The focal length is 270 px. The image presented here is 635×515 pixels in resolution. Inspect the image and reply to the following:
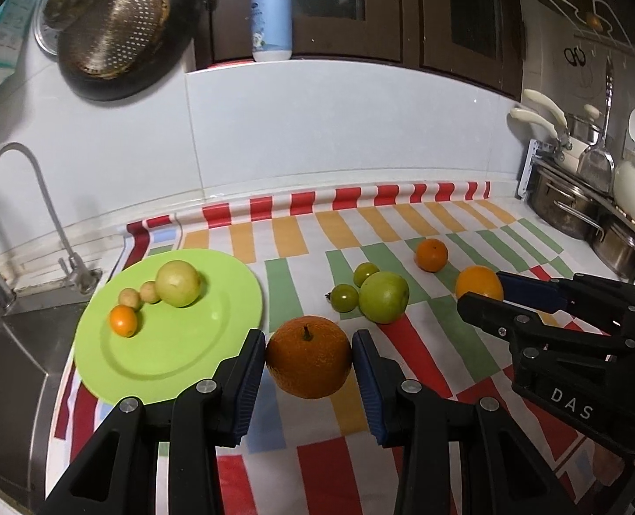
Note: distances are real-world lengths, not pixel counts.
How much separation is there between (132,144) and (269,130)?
0.21m

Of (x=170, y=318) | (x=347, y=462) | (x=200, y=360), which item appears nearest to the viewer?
(x=347, y=462)

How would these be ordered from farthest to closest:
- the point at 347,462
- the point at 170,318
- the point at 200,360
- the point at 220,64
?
the point at 220,64 > the point at 170,318 > the point at 200,360 > the point at 347,462

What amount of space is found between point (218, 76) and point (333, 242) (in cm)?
29.1

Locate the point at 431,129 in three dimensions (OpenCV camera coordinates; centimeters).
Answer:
(21.1, -23.7, 42.4)

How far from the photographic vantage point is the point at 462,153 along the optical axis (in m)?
0.47

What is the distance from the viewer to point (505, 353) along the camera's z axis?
0.21 m

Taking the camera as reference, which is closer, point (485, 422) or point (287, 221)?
point (485, 422)

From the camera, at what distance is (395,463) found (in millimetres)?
144

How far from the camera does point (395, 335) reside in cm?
24.0

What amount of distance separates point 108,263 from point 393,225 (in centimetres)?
46.3

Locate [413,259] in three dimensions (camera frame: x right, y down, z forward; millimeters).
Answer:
(125, 2, 336)

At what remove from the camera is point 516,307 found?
0.355ft

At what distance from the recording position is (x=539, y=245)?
0.36 m

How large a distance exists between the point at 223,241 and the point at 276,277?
0.12m

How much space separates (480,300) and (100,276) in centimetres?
46.6

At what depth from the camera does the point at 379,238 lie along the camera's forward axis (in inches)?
14.82

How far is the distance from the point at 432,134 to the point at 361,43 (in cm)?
21.3

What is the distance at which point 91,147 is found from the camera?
0.28 metres

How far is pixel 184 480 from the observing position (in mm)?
37

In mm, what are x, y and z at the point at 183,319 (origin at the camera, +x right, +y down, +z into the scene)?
(-138, 63, 248)

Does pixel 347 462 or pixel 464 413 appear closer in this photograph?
pixel 464 413

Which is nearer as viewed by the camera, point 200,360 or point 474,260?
point 200,360
